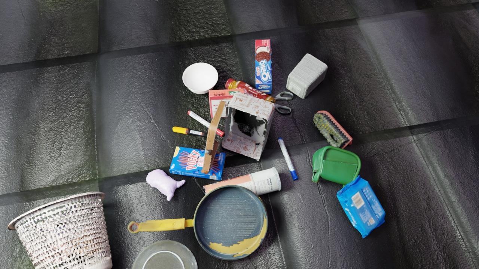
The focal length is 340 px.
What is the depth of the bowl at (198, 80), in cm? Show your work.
Opposite edges: (182, 78), (218, 78)
Actual span parallel to the image plane ≈ 12.3 cm
Span in pixels = 218 - 182 = 36 px
Depth = focal length × actual span / span in pixels = 340 × 12.3 / 36 = 116.2 cm
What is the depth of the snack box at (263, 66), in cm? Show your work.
Opposite edges: (263, 39), (263, 92)
Actual span parallel to the image plane ≈ 18.5 cm
Span in pixels = 92 - 39 = 53 px
Depth = focal length × actual span / span in pixels = 340 × 18.5 / 53 = 118.7 cm
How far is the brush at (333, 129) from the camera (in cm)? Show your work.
Opposite edges: (315, 113), (345, 146)
Actual span parallel to the image plane ≈ 14.3 cm
Span in pixels = √((345 - 315)² + (146 - 113)²) = 45 px
Depth = focal length × actual span / span in pixels = 340 × 14.3 / 45 = 108.0 cm
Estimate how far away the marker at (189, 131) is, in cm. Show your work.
Opposite edges: (172, 128), (206, 134)
Actual span parallel to the image plane ≈ 11.2 cm
Span in pixels = √((206 - 172)² + (134 - 128)²) = 35 px
Depth = focal length × actual span / span in pixels = 340 × 11.2 / 35 = 108.8 cm
